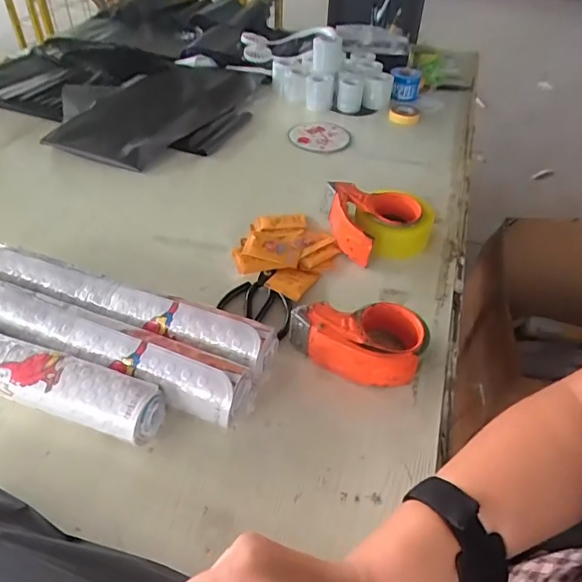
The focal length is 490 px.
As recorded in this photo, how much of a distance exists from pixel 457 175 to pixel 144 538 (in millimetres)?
849

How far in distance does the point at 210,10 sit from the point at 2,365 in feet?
4.475

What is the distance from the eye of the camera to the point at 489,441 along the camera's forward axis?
350 millimetres

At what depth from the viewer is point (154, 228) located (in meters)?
1.001

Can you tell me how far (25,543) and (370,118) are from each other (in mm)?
1085

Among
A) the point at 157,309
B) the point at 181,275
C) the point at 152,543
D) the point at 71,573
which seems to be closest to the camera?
the point at 71,573

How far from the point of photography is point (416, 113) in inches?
47.67

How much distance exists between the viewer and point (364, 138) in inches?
43.84

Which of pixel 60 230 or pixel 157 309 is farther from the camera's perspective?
pixel 60 230

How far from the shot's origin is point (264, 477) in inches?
19.81

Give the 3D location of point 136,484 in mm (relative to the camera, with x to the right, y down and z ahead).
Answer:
(-156, 196, 496)

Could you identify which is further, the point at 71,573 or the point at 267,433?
the point at 267,433

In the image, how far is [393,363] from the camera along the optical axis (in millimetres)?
564

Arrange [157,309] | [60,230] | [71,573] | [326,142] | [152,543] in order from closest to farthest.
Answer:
[71,573]
[152,543]
[157,309]
[60,230]
[326,142]

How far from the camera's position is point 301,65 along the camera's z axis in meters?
1.296

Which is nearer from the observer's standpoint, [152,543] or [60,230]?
[152,543]

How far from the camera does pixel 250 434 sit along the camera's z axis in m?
0.533

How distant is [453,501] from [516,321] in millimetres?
1335

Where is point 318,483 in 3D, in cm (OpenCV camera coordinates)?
(2.8, 19.6, 49.8)

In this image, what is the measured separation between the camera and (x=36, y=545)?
0.400 metres

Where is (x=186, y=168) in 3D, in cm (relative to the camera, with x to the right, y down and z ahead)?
(-21.2, -24.9, 99.9)

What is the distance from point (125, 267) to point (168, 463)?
37.2 cm

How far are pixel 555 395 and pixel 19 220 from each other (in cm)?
96.0
